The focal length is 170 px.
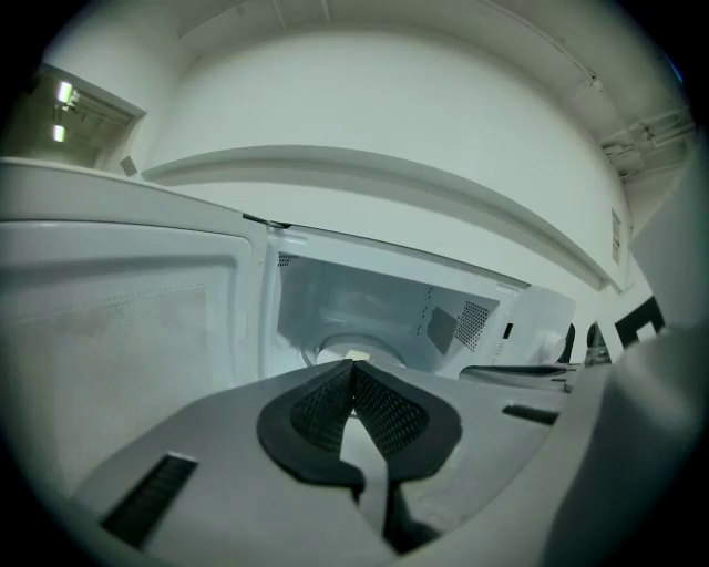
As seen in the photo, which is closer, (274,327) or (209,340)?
(209,340)

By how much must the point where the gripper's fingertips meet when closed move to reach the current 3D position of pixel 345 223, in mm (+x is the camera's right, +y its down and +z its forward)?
(-18, -113, 58)

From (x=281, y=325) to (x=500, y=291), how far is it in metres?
0.337

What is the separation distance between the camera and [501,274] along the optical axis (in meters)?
0.167

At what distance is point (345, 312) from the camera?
0.472 m

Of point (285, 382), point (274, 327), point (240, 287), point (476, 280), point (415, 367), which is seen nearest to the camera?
point (285, 382)

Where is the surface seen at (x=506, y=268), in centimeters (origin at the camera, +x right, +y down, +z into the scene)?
(18.5, -1.5, 16.3)

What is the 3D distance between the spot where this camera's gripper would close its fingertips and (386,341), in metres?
0.315

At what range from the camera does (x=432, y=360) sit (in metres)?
0.307

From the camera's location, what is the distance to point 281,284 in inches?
8.23

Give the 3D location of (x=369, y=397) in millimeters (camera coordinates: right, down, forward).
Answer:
(9, 70, 89)

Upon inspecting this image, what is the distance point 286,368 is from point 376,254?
217 millimetres

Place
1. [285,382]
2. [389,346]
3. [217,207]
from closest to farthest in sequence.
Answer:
[285,382] → [217,207] → [389,346]

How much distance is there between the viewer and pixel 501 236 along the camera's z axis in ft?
0.525

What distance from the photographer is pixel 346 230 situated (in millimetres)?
169

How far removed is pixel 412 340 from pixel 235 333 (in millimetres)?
405

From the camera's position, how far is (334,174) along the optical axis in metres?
0.165

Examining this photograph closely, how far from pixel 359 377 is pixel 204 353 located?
5.54 inches

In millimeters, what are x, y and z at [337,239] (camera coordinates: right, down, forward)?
(-19, -44, 174)

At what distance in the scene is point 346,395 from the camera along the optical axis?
0.315ft

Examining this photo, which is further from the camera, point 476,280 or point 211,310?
point 476,280

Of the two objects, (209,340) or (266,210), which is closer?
(209,340)

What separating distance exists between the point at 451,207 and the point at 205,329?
0.271 m

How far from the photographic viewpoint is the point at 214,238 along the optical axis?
4.03 inches

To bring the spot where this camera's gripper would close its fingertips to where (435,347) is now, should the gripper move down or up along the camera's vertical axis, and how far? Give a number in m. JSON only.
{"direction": "down", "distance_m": 0.082}

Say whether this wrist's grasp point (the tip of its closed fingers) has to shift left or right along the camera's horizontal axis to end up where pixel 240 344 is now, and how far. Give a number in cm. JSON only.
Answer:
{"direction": "left", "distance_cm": 13.3}

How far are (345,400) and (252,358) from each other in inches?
5.78
